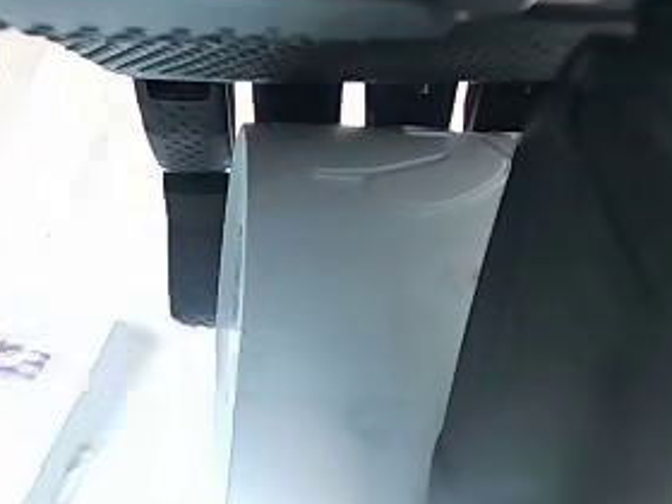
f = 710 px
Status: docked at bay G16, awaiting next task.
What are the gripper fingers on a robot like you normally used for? They are normally used for grasping and holding objects.
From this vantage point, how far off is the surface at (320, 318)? 0.094 m
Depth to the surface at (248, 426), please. 0.095 m
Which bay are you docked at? I am docked at bay G16.
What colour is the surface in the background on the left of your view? The surface on the left is white.
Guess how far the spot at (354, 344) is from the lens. 0.093 m
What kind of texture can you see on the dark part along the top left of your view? It has a raised, ridged texture made of small repeating bumps.
